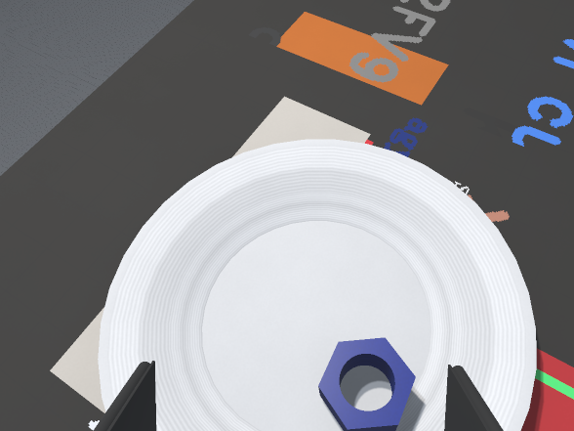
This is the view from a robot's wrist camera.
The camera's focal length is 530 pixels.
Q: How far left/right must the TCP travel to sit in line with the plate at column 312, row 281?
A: right by 0.004 meters
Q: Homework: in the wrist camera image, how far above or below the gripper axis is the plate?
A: up by 0.006 meters
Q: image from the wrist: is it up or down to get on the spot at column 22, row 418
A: down
